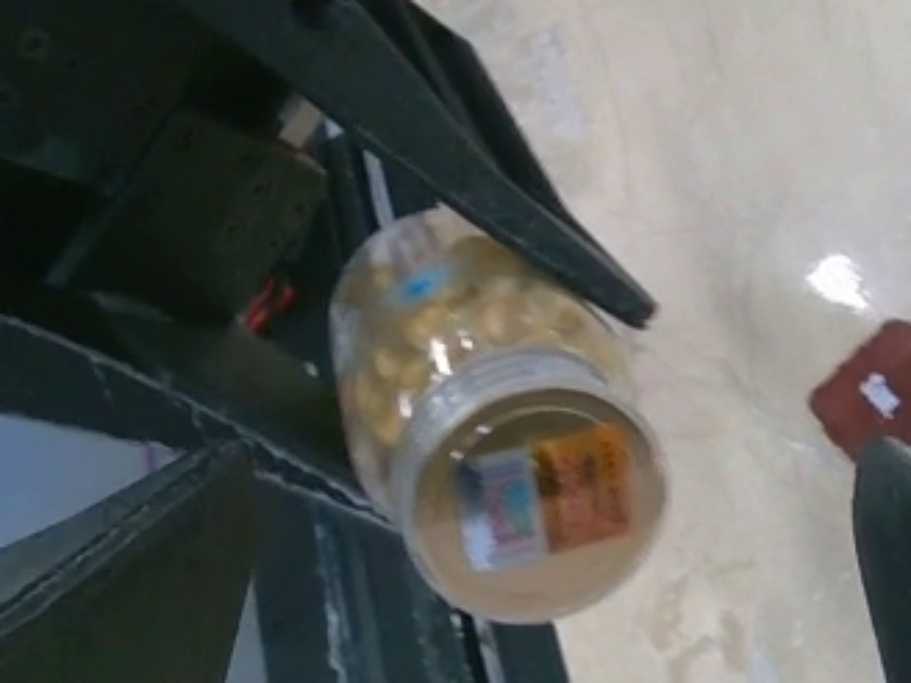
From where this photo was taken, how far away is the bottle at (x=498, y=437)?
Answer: 16.5 centimeters
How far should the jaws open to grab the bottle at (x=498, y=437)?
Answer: 4.9 centimeters
